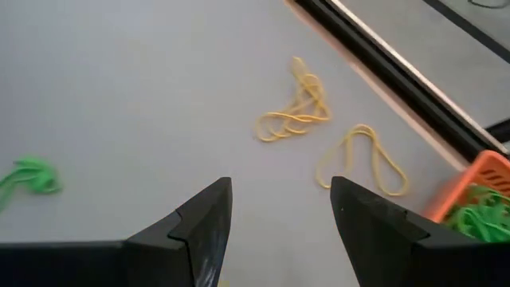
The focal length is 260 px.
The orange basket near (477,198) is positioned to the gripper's right.
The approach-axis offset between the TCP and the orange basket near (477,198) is 104 millimetres.
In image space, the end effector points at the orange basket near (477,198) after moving down.
